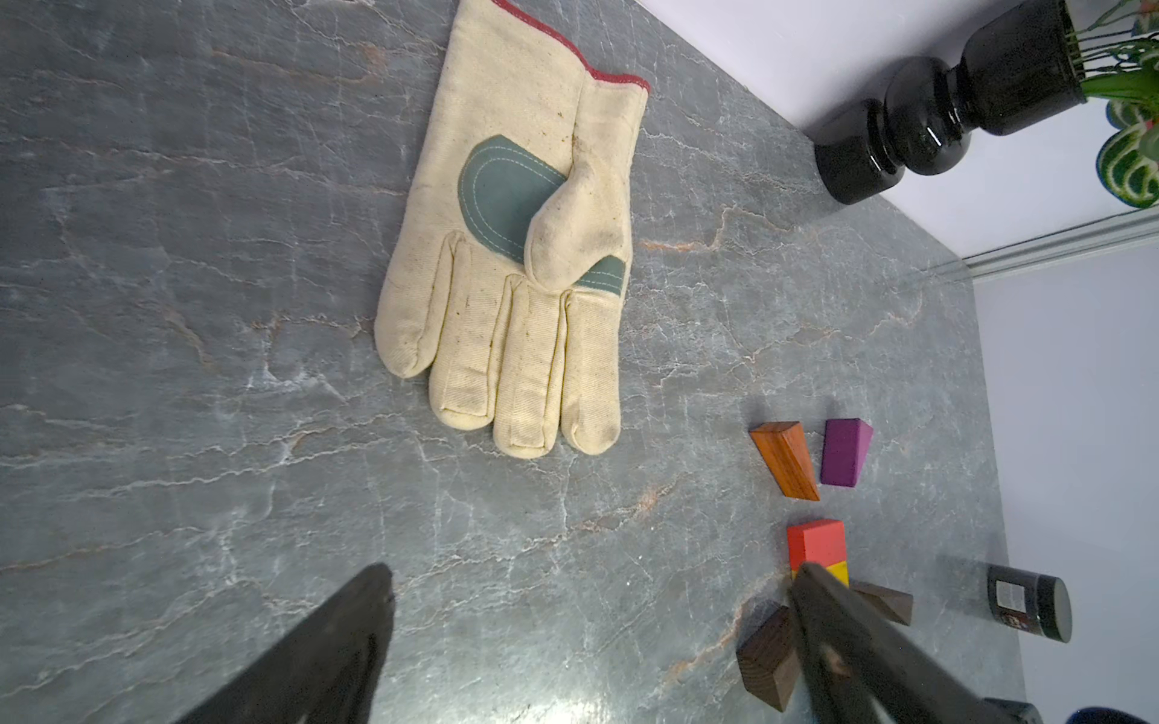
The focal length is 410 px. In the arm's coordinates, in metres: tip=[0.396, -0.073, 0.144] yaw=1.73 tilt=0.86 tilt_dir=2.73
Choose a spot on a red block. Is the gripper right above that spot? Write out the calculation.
Red block: at (815, 539)
Going straight down, the gripper lands at: (447, 519)
Error right in the picture ≈ 0.287 m
Error up in the picture ≈ -0.034 m
Picture right, in the arm's axes = (cos(yaw), sin(yaw)) = (cos(1.73), sin(1.73)) = (-0.159, 0.987)
Picture up, in the arm's axes = (-sin(yaw), cos(yaw)) = (-0.987, -0.159)
Move = error right * picture right + error up * picture up = 0.287 * (-0.159, 0.987) + (-0.034) * (-0.987, -0.159) = (-0.012, 0.289) m
Target = tip + move = (0.396, -0.073) + (-0.012, 0.289) = (0.384, 0.216) m
Distance to move = sqrt((-0.012)^2 + 0.289^2) = 0.289 m
Lined up (within 0.02 m)? 0.289 >= 0.02, so no
